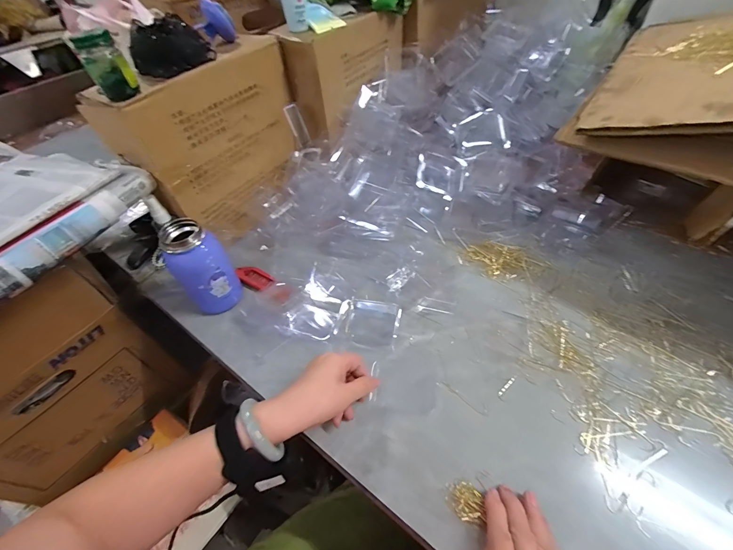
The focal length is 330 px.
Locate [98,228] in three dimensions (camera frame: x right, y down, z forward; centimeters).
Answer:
(-36.0, -6.3, 44.8)

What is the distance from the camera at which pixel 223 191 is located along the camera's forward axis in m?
0.58

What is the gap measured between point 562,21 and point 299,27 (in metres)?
0.56

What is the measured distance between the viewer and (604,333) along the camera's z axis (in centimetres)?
45.5

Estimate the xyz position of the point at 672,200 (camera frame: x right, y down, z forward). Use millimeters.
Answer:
(644, -156, 701)

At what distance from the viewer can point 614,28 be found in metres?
0.68

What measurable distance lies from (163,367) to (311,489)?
39.1 centimetres

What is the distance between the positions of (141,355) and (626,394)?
787 millimetres

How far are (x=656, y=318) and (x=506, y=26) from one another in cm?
60.4

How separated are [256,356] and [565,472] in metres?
0.39

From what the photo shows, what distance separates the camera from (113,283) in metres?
0.56

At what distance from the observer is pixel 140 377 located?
0.67 metres

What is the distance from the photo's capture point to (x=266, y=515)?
2.071ft

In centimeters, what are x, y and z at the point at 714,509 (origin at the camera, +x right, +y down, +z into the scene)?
(34.0, 23.0, 32.6)

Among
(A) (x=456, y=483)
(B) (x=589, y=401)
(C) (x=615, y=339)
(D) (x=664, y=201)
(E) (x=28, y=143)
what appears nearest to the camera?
(A) (x=456, y=483)

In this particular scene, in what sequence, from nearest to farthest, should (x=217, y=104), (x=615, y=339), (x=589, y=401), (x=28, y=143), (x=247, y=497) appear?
(x=589, y=401), (x=615, y=339), (x=217, y=104), (x=247, y=497), (x=28, y=143)

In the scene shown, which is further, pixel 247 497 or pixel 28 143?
pixel 28 143

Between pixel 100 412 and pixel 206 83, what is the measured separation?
0.62m

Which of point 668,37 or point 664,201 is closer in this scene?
point 668,37

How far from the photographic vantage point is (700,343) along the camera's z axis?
441 mm

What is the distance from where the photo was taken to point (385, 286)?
20.89 inches

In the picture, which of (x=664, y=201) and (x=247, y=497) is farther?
(x=664, y=201)

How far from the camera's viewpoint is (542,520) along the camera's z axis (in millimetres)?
312
